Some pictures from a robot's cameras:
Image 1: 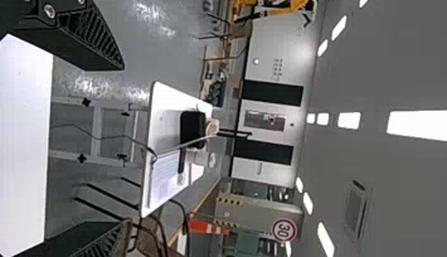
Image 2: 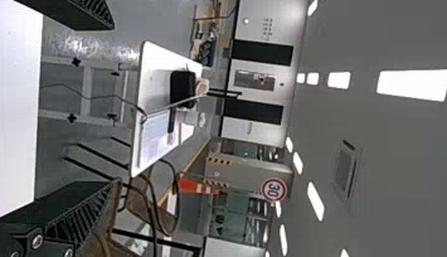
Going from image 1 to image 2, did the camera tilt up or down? down
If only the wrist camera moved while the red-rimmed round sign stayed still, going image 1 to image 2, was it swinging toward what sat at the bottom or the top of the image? the bottom
